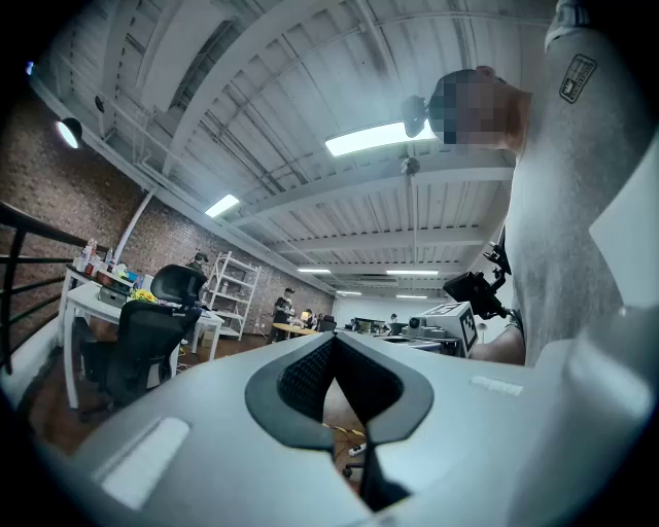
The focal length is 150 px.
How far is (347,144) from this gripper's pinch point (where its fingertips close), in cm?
141.6

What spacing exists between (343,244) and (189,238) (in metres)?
3.62

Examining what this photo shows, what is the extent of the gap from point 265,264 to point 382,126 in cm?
487.7

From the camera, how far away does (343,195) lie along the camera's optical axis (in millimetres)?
2019

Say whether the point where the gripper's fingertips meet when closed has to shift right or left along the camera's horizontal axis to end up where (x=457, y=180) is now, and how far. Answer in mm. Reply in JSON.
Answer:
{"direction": "right", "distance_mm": 1402}

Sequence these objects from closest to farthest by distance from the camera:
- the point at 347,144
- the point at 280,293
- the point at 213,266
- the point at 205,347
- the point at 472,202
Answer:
the point at 347,144 < the point at 472,202 < the point at 205,347 < the point at 213,266 < the point at 280,293

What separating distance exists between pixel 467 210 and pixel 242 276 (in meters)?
5.41

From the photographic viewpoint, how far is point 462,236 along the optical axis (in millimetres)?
2400

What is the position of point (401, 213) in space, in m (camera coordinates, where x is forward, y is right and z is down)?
(2.571, 1.228, -0.820)

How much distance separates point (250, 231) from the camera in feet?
14.17

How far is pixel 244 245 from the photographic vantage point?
4128 mm

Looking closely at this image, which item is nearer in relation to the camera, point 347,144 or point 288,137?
point 347,144

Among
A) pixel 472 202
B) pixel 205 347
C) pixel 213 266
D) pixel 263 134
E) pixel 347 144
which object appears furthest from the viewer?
pixel 213 266

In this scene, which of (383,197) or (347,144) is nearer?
(347,144)

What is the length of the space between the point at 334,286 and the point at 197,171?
4.92 m

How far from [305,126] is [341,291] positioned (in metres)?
4.62

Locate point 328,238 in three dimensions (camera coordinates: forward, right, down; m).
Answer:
(3.880, -0.072, -0.539)

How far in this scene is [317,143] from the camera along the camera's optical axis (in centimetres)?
167.0

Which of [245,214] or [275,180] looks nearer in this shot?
[275,180]

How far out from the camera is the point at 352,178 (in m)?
1.88

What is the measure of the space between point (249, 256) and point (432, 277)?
5.74 m

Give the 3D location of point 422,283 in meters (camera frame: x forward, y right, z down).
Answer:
(4.553, 2.913, 0.771)

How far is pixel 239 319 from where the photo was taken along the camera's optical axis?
365.0 cm

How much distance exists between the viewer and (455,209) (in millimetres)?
2128

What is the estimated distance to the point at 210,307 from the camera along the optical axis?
2733 millimetres

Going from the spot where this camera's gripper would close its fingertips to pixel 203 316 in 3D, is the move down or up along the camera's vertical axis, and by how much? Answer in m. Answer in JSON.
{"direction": "down", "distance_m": 0.601}

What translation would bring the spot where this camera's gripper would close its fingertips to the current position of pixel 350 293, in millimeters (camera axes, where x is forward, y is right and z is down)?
(5093, 631, 1117)
